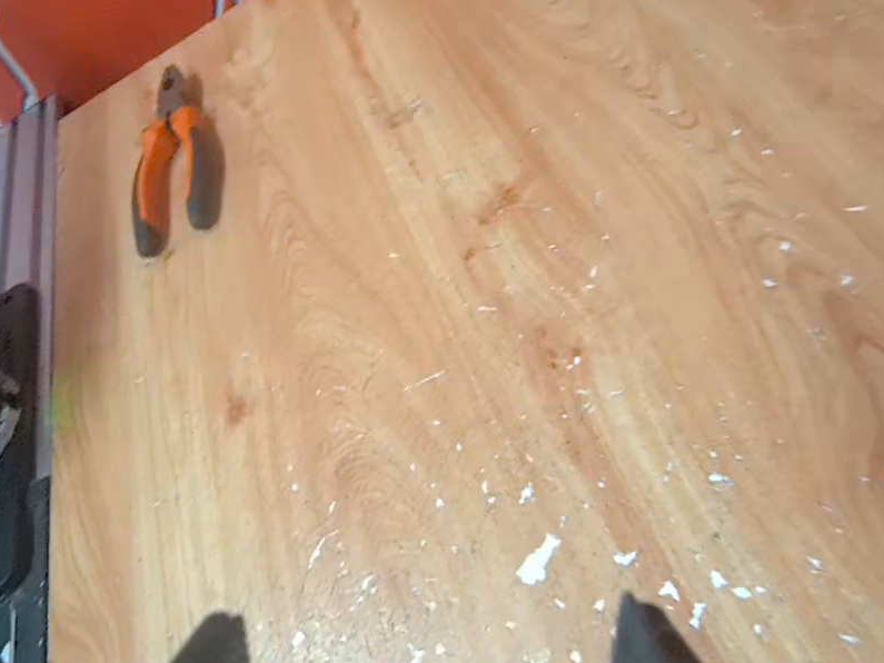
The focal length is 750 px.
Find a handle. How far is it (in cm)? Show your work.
Position in the image: (158, 145)
Opposite edges: (145, 257), (159, 121)
Size in pixels = sqrt((159 - 145)**2 + (257 - 121)**2) = 137 px
Actual size ~ 9.1 cm
Distance = focal length * actual size / size in pixels = 750 * 9.1 / 137 = 49.8 cm
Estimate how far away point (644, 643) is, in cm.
9.3
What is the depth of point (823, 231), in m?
0.322
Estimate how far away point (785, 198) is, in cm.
33.7
